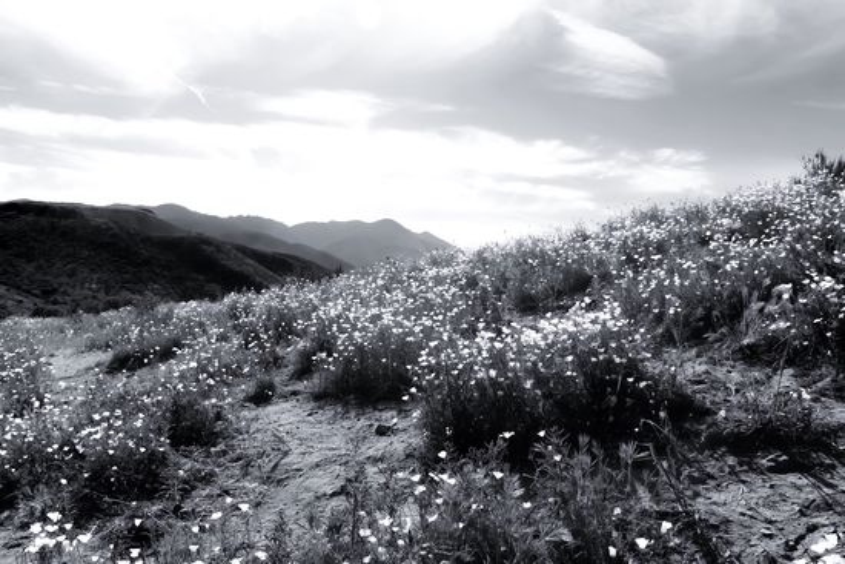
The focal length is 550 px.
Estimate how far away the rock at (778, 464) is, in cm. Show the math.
Endpoints: (762, 464), (797, 462)
Real size ≈ 21.3 cm
Apparent size = √((797 − 762)² + (464 − 462)²) = 35 px
Distance from the camera = focal length × real size / apparent size = 550 × 21.3 / 35 = 334.7 cm
